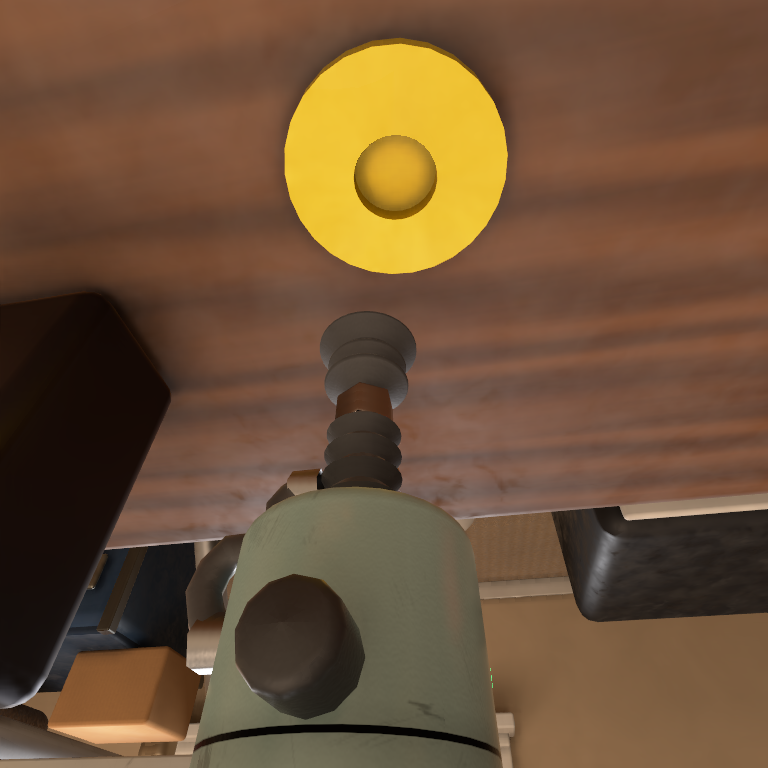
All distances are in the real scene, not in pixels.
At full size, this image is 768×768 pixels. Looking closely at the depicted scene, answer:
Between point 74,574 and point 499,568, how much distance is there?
224.7 centimetres

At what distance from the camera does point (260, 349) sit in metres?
0.294

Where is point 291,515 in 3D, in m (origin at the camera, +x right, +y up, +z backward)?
(-0.013, -0.019, -0.070)

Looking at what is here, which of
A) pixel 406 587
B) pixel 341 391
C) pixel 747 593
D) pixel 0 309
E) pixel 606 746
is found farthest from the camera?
pixel 606 746

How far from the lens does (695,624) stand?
2046 millimetres

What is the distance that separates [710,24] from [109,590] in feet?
5.202

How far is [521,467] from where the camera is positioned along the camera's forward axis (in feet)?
1.232

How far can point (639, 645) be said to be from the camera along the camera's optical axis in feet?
6.654

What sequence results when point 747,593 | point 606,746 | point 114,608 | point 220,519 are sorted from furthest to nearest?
point 606,746, point 114,608, point 747,593, point 220,519

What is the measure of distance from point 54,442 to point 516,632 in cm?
233.4

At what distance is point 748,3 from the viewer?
177 mm

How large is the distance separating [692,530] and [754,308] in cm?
67.4

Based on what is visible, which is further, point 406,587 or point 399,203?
point 399,203

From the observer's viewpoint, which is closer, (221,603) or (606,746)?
(221,603)

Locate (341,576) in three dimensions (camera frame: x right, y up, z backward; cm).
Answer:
(-0.5, -2.5, -6.2)

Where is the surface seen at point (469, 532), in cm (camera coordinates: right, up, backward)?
(35.4, -61.4, -199.2)

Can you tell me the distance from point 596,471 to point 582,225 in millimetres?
215

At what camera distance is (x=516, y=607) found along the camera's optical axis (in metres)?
2.221

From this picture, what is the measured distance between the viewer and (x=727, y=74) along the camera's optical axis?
19.2cm

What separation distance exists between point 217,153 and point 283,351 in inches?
4.57

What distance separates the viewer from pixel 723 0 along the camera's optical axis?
0.578 feet

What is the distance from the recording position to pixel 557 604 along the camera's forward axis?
7.214 ft

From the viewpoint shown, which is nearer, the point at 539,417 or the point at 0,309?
the point at 0,309
